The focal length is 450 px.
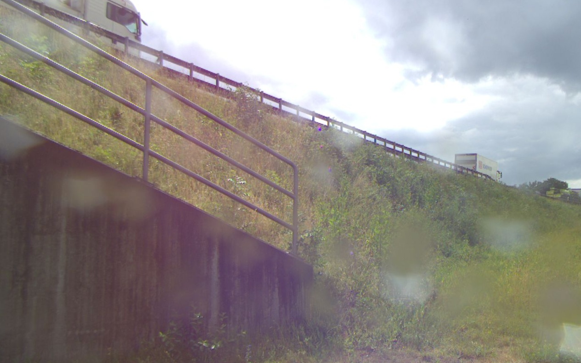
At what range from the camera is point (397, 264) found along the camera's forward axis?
29.2 ft

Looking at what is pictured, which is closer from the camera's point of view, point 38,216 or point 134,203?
point 38,216

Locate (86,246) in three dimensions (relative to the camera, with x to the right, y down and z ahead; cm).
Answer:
(-212, 67, 500)

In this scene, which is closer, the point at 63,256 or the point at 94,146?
the point at 63,256

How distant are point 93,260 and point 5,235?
2.64 feet

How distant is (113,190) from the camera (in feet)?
17.0

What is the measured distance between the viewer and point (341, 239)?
9152mm

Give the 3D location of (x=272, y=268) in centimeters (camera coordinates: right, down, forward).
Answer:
(-21, 105, 568)

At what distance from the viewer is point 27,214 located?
4865 millimetres

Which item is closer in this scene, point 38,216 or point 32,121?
point 38,216

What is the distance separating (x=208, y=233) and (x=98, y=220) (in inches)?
45.8

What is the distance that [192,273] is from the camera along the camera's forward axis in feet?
17.6

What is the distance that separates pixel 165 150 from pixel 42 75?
89.0 inches

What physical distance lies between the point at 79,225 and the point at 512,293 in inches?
283

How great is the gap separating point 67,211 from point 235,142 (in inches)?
276

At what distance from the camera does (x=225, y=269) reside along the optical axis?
546cm

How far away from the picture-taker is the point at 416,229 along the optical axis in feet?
43.1

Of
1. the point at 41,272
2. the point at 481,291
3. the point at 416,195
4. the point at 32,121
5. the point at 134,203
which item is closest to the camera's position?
the point at 41,272

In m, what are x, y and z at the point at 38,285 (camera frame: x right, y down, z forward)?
(-2.50, 1.00, 4.79)

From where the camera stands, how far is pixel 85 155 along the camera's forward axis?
6.04 metres

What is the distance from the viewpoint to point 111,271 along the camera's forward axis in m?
5.04

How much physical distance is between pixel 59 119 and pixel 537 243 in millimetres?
15485

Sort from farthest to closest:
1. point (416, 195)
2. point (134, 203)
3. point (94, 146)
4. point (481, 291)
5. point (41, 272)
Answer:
point (416, 195), point (481, 291), point (94, 146), point (134, 203), point (41, 272)
